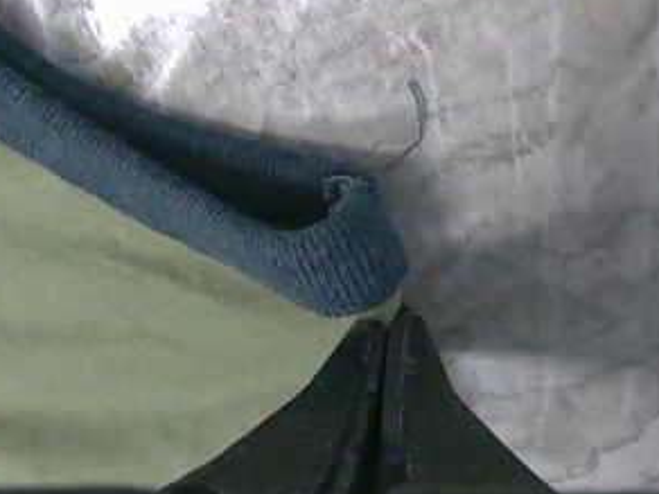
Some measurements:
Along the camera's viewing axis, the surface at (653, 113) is 12.2 cm out.
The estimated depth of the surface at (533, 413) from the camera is 15.2 cm.
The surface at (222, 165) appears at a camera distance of 15.0 cm.
